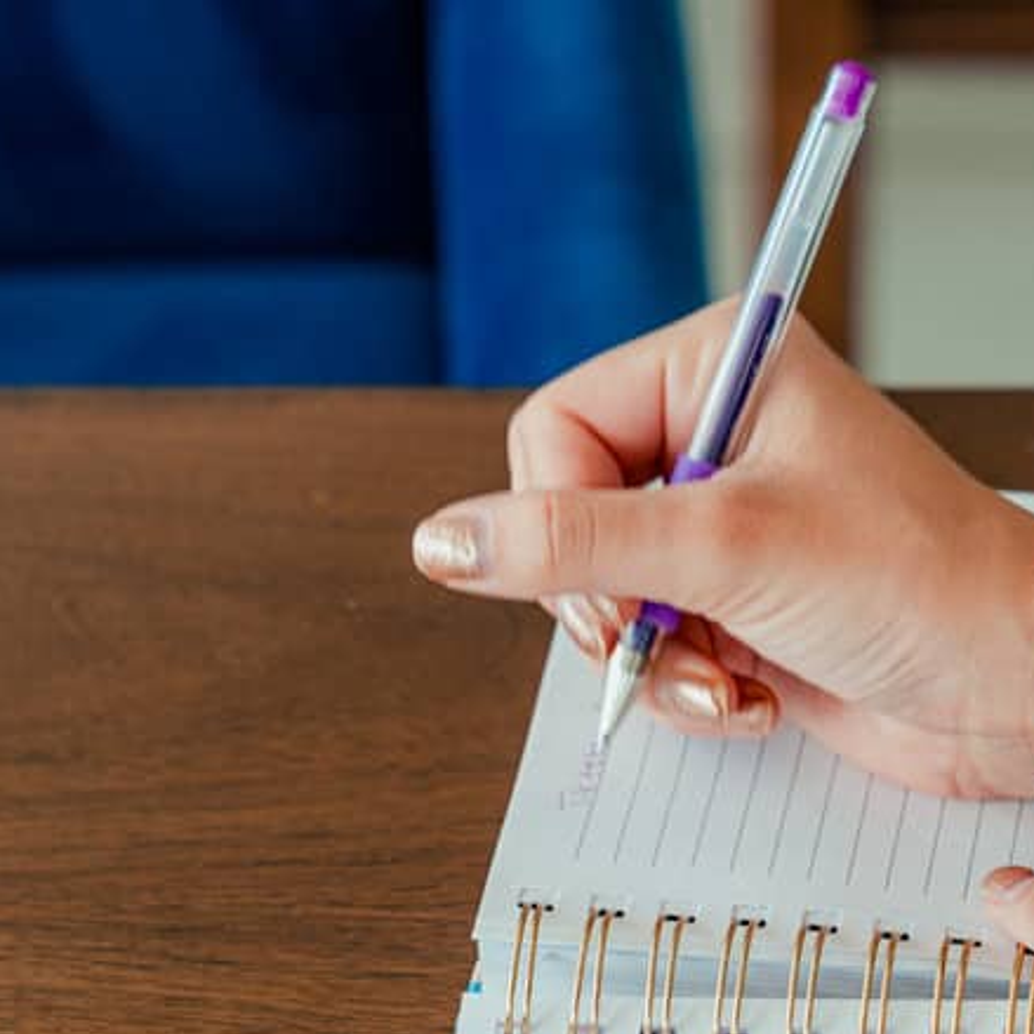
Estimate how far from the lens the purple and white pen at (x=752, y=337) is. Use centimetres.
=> About 65.7 cm
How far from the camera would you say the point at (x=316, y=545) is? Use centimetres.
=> About 73.4 cm
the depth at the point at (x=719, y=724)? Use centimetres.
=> About 68.2 cm
